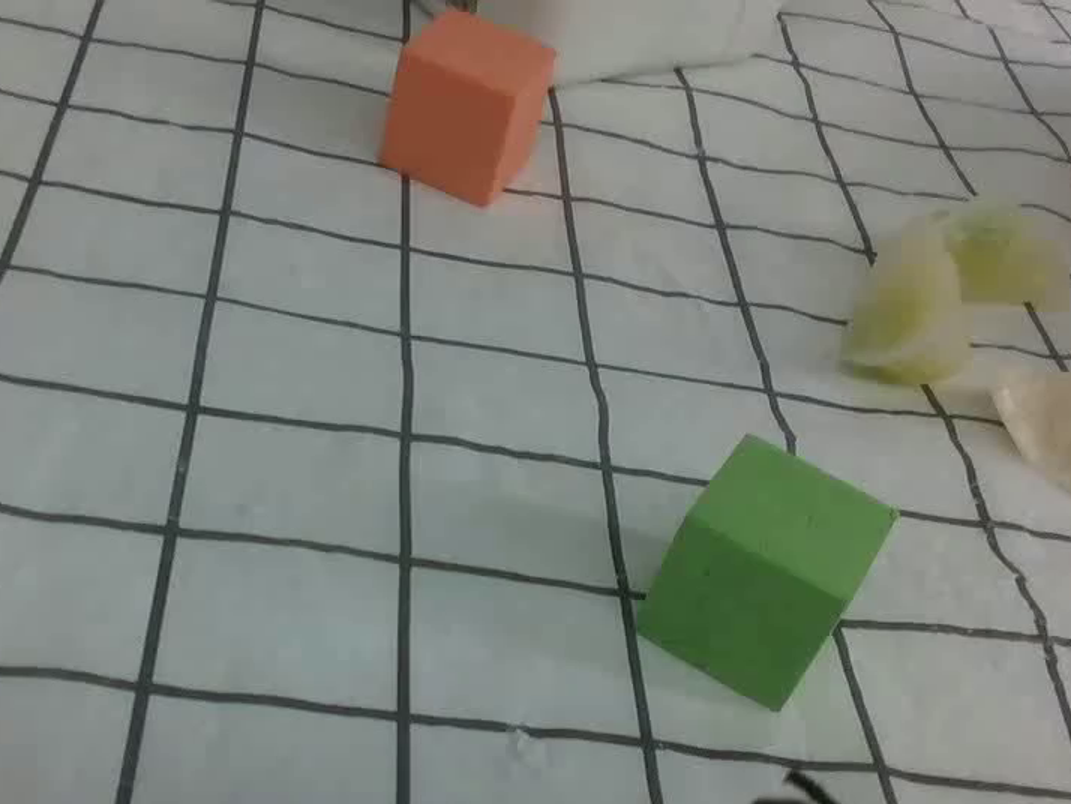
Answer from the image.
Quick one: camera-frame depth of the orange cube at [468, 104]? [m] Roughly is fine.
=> The camera is 0.37 meters from the orange cube at [468, 104].
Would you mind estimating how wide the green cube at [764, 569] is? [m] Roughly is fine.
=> Probably around 0.03 meters.
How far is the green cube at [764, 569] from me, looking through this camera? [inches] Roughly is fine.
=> Approximately 10 inches.
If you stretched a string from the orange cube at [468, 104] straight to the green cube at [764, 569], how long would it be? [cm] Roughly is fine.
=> They're about 18 centimeters apart.
